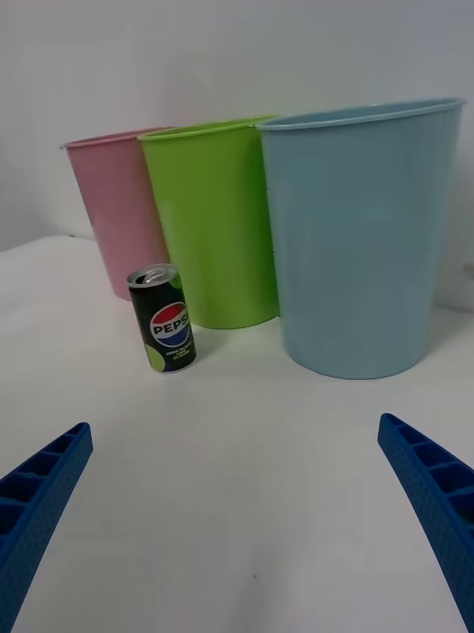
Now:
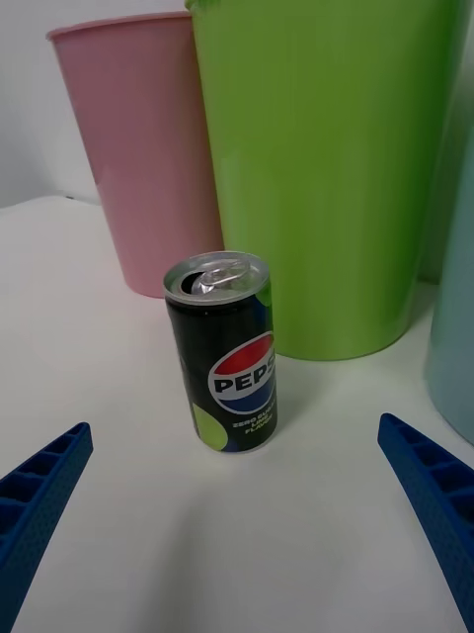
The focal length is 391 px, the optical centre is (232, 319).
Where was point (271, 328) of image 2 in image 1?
[182, 301]
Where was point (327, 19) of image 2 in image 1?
[198, 155]
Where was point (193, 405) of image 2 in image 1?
[146, 345]
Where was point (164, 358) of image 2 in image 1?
[136, 334]
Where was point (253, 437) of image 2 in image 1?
[178, 362]
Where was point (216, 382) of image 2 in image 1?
[154, 328]
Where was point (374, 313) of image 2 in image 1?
[254, 298]
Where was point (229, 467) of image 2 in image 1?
[166, 378]
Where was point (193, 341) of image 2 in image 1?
[141, 306]
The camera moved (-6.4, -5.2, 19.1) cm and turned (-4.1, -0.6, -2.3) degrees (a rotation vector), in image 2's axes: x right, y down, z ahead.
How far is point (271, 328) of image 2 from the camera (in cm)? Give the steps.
In image 1: (182, 301)
Lens distortion: small
Without the rotation = (182, 301) rotated by (4.1, 0.6, 2.3) degrees = (187, 271)
Parallax in x = 187 - 271 = -84 px
Pixels from centre = 187 - 232 = -45 px
Depth = (focal length · move right - pixels from centre · move ahead) / parallax = (391 · (-6.4) - (-45) · 19.1) / (-84) = (-2502.4 - (-859.5)) / (-84) = -1642.9 / (-84) = 19.6 cm
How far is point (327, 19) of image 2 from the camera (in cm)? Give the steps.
In image 1: (198, 155)
Lens distortion: too large to triangulate
Depth by eye ≈ 17.0 cm
